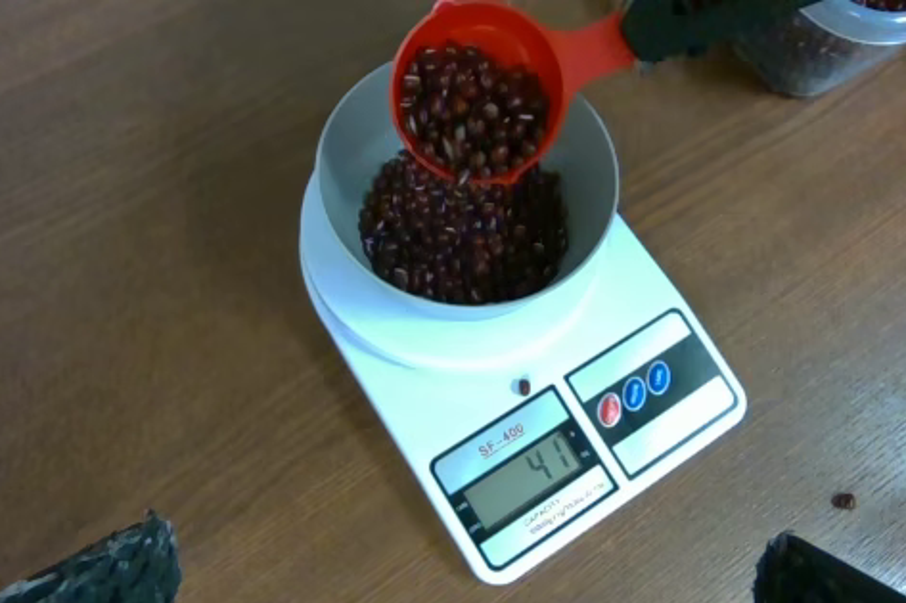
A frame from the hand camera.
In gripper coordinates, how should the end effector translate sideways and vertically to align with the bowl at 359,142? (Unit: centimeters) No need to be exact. 5 cm left; 3 cm up.
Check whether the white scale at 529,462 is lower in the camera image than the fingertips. No.
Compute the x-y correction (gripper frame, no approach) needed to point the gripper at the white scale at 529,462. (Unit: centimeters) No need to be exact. 2 cm right; 10 cm down.
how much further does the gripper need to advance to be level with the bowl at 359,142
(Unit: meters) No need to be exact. Around 0.21 m.
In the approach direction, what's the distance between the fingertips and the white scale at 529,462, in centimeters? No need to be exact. Around 16 cm.
